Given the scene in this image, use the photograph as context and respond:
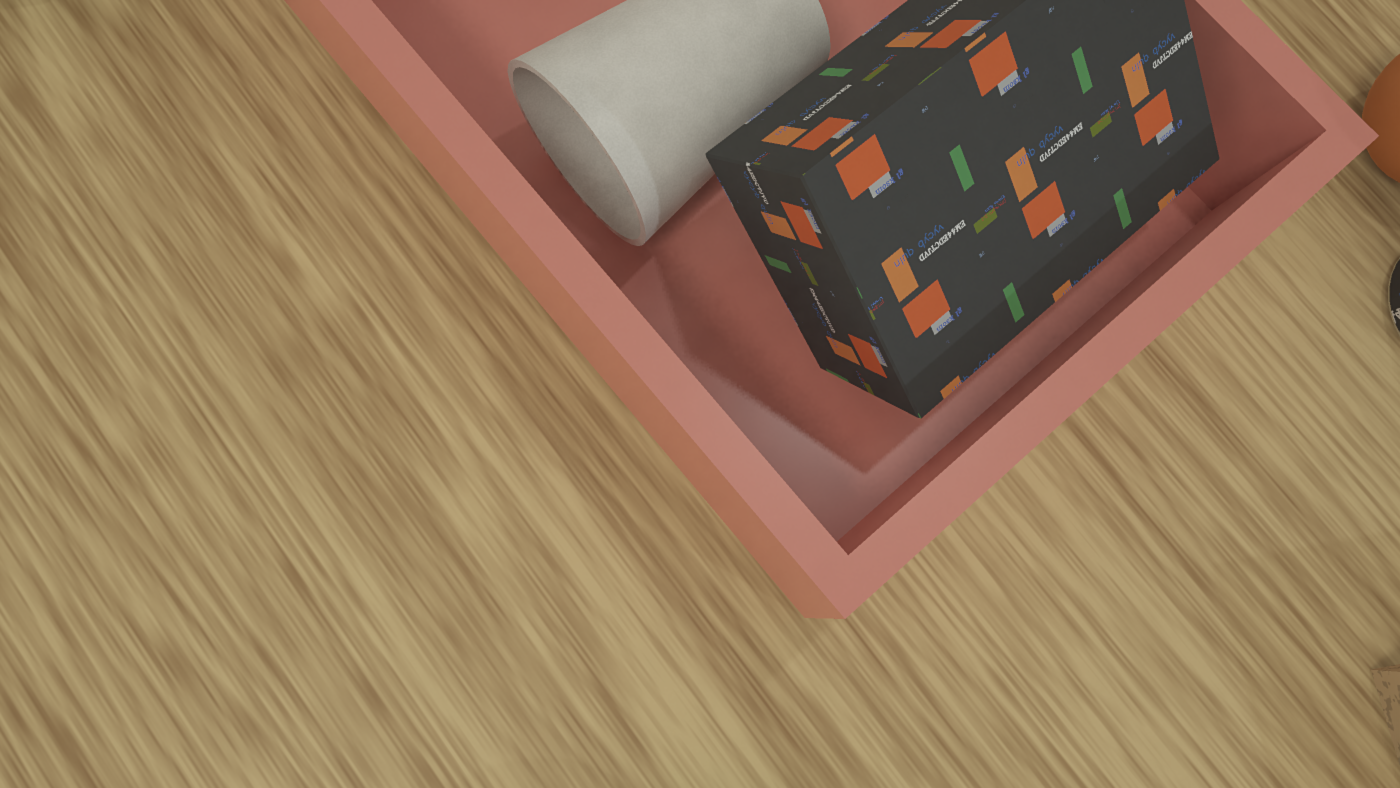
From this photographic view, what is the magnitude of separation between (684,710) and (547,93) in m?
0.24

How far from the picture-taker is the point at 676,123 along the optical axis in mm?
339

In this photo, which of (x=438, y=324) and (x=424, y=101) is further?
(x=438, y=324)

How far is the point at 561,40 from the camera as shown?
0.34 m

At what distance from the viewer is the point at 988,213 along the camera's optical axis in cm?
32.8

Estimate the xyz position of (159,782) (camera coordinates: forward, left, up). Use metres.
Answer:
(0.349, 0.192, -0.138)

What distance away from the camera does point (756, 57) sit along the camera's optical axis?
350mm

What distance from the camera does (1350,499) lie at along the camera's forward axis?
15.74 inches

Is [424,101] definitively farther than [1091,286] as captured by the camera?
No

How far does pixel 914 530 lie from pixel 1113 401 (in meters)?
0.14

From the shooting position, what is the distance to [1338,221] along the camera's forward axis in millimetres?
427

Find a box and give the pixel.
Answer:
(964, 176)

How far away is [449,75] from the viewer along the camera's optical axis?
412mm

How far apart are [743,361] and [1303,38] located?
30.0 cm

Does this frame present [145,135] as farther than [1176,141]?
Yes

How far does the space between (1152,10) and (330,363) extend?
325mm

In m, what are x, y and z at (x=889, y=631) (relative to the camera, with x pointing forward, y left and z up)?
(0.377, -0.073, -0.091)

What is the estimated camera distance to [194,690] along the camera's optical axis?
0.36 meters
